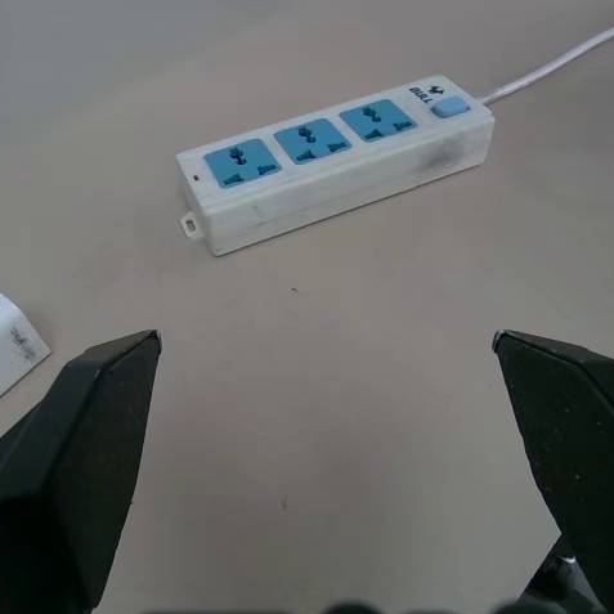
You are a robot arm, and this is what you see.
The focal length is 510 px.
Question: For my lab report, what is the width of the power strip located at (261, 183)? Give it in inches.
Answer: 2.3 in.

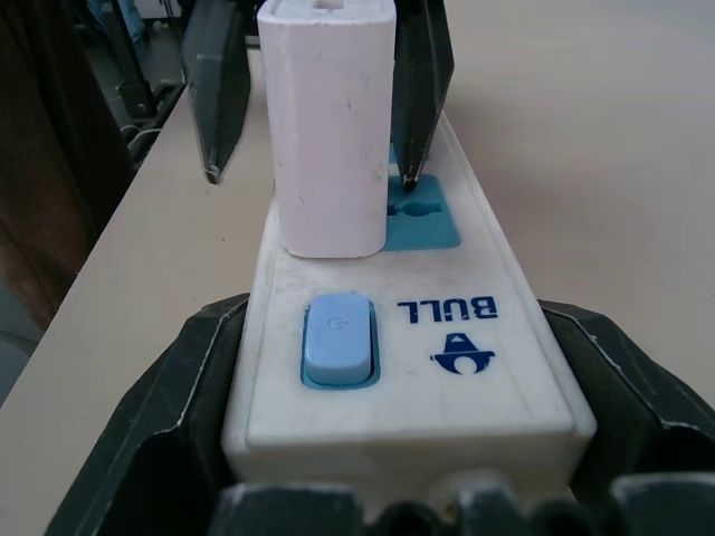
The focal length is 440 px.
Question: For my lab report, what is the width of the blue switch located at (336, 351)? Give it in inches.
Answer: 0.4 in.

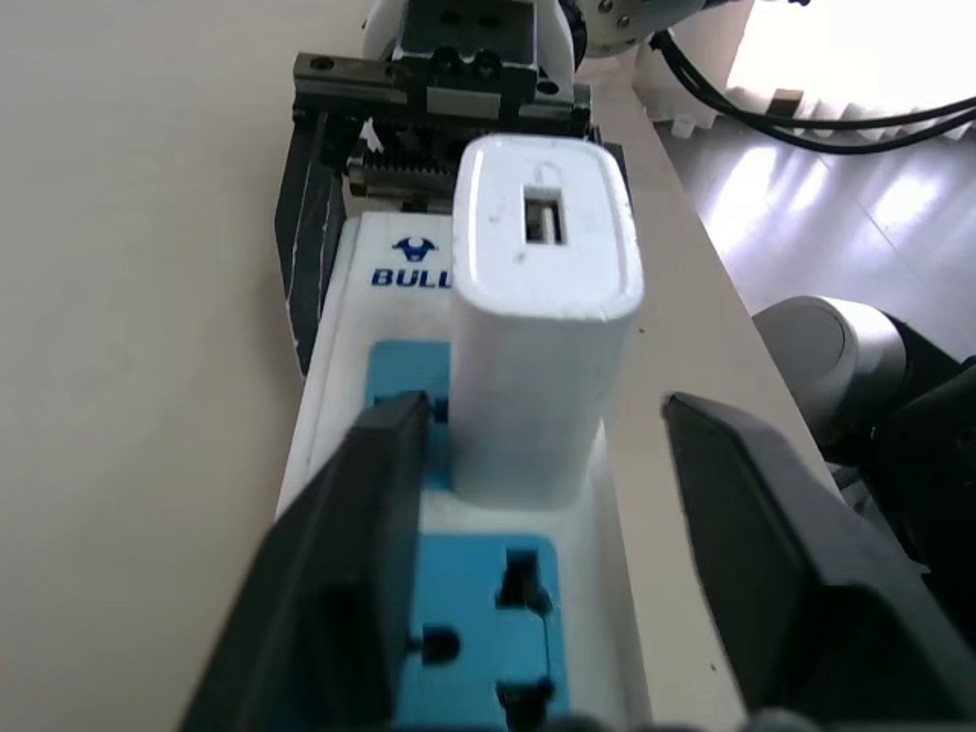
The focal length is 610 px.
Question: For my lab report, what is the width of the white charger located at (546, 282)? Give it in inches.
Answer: 0.9 in.

